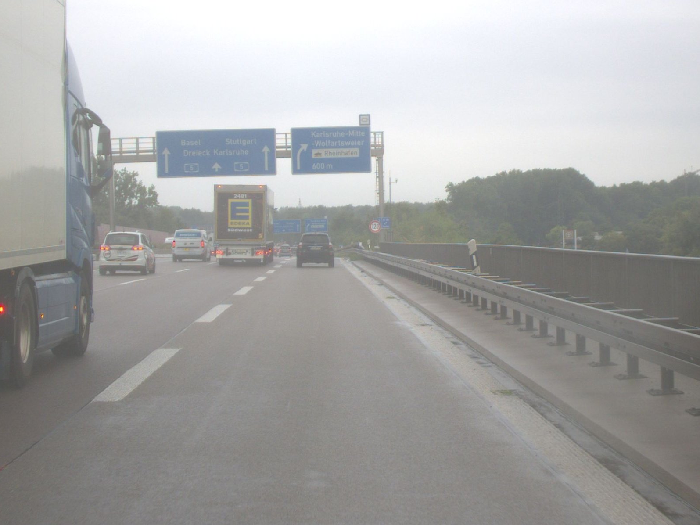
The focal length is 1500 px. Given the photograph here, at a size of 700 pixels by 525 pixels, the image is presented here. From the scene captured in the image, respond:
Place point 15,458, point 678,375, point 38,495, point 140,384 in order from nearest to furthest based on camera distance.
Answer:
point 38,495, point 15,458, point 678,375, point 140,384

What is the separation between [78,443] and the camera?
10.2 metres

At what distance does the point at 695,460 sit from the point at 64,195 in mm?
8920

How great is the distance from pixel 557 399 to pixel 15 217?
4862 mm

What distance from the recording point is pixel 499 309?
24208mm

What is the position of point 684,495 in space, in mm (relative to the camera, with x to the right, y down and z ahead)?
(1819, 1259, 8211)

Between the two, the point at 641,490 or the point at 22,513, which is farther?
the point at 641,490

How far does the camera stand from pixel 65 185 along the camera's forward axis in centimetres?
1585

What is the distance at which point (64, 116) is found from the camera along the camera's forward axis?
1584cm

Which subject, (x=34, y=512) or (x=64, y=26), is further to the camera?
(x=64, y=26)

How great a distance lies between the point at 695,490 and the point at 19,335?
7.30 m

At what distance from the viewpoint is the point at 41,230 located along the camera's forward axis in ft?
46.3

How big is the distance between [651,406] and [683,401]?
0.26 metres

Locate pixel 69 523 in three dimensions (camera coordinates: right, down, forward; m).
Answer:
(-1.39, 1.29, 7.45)

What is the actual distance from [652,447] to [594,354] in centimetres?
621

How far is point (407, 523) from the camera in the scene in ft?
24.3

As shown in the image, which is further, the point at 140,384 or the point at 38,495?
the point at 140,384

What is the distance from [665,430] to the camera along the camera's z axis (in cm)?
1000

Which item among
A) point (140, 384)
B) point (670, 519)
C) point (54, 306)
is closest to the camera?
point (670, 519)

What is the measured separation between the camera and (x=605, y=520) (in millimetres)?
7578

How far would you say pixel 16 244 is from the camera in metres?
13.1

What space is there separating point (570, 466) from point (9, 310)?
5.88 metres

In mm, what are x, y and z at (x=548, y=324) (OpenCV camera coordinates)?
(2650, 817, 20130)
